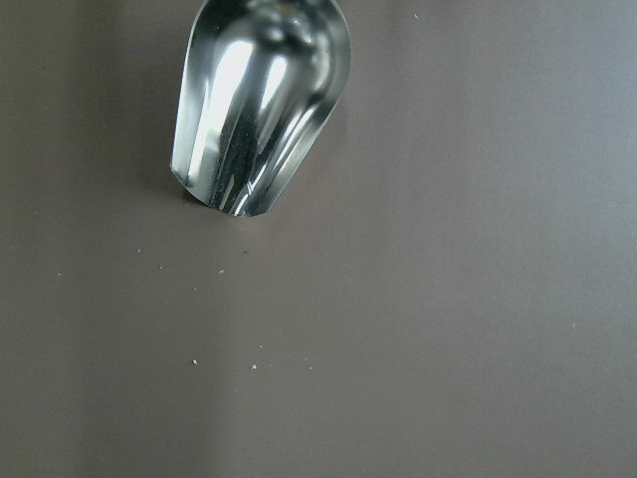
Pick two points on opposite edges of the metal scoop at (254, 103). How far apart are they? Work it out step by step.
True span ≈ 9.2 cm
Opposite edges: (180, 94), (331, 114)
Apparent span = √((331 - 180)² + (114 - 94)²) = 152 px
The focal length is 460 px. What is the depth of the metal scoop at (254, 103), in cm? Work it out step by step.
Depth = focal length · true span / apparent span = 460 · 9.2 / 152 = 27.8 cm
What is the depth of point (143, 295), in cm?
30.6
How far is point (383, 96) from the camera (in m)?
0.315
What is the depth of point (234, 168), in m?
0.292
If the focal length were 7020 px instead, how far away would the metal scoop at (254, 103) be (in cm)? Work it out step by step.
Depth = focal length · true span / apparent span = 7020 · 9.2 / 152 = 424.9 cm
